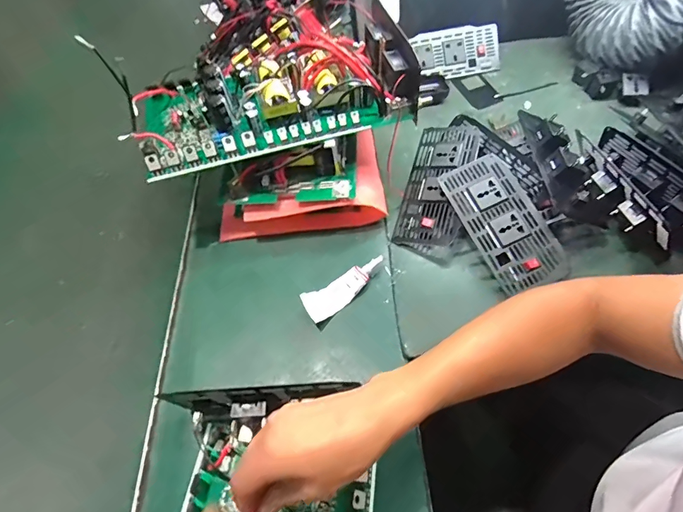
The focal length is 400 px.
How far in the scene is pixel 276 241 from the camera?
575mm

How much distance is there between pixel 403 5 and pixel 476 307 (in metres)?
0.62

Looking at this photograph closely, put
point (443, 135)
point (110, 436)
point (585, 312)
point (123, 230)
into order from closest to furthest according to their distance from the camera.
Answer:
1. point (585, 312)
2. point (443, 135)
3. point (110, 436)
4. point (123, 230)

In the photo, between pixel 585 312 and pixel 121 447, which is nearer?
pixel 585 312

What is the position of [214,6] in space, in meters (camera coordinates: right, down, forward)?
(-0.289, -0.580, 0.964)

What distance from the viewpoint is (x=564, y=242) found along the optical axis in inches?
19.92

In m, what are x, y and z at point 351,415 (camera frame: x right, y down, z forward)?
(0.009, 0.123, 0.309)

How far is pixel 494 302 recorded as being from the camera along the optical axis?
478 mm

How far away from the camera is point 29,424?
2.153ft

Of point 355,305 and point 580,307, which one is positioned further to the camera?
point 355,305

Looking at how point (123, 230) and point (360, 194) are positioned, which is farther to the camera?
point (123, 230)

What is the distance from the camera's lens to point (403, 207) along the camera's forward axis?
560 mm

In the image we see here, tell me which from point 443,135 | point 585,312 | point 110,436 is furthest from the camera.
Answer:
point 110,436

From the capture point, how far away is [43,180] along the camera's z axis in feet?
2.43

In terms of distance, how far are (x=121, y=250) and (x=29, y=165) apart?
7.59 inches

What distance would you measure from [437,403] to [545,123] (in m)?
0.40

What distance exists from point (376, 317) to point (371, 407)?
185 mm

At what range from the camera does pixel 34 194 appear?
0.74m

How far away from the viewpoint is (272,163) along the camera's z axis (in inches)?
21.10

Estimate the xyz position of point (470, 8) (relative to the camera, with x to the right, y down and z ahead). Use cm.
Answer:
(23.9, -45.3, 71.1)

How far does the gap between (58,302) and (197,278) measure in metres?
0.35

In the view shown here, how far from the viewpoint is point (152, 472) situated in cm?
42.9

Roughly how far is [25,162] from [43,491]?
0.52 meters
